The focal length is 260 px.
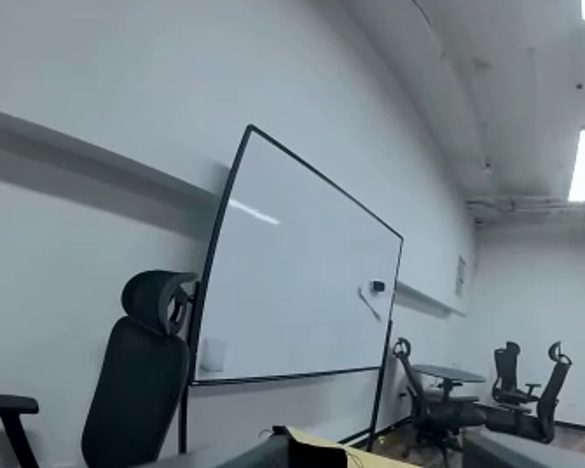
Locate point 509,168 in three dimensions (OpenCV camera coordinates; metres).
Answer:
(2.518, -0.987, 2.581)

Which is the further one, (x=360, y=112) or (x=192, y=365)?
(x=360, y=112)

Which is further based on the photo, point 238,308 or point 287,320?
point 287,320

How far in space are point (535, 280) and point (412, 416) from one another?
9.737 ft

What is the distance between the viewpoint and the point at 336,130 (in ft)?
5.018

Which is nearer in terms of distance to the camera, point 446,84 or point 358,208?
point 358,208

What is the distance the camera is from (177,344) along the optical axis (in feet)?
1.826

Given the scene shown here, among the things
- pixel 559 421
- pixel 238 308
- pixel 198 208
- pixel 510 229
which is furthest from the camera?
pixel 510 229

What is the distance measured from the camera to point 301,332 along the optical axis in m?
1.062

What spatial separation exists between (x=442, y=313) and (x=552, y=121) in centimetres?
250.6

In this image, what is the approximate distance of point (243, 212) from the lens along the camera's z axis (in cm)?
95.9

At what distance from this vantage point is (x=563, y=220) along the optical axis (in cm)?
268.8

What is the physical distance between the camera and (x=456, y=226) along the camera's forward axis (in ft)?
9.633

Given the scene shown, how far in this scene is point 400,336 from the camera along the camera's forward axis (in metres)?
2.071

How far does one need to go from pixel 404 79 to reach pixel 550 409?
9.540ft

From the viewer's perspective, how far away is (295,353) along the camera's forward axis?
1.033 metres

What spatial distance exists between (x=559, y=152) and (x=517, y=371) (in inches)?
117.52

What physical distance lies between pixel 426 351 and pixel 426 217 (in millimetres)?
1510

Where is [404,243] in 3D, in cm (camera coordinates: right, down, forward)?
(87.9, 4.9, 199.6)

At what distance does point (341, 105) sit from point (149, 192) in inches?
44.62

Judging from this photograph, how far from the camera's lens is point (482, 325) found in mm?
3051

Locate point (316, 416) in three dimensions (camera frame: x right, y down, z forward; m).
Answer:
(0.091, 1.116, 1.384)

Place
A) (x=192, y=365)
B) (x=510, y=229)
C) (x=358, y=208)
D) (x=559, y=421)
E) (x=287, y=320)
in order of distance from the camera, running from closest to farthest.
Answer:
(x=192, y=365) → (x=287, y=320) → (x=358, y=208) → (x=559, y=421) → (x=510, y=229)
